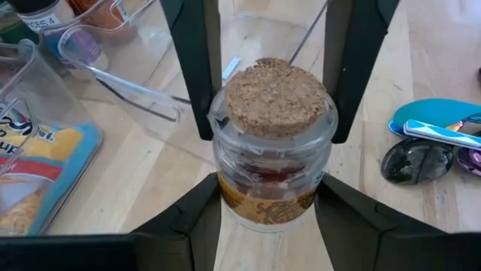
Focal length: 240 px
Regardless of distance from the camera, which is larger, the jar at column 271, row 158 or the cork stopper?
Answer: the jar
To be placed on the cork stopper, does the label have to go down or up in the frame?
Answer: up
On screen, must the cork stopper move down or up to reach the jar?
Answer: down
